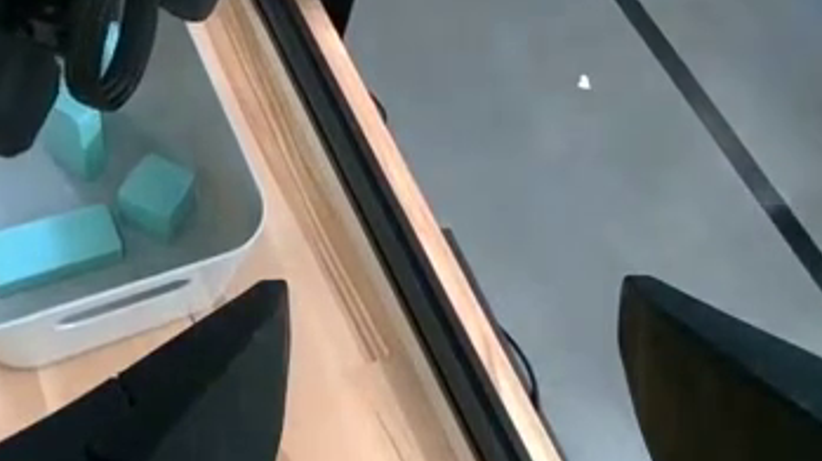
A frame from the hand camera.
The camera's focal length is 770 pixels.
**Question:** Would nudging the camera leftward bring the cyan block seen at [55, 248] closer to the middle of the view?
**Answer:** yes

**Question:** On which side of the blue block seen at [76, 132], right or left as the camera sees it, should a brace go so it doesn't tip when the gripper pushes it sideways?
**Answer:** left

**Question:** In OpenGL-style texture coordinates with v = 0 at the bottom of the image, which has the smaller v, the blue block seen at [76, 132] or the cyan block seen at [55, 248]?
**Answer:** the cyan block

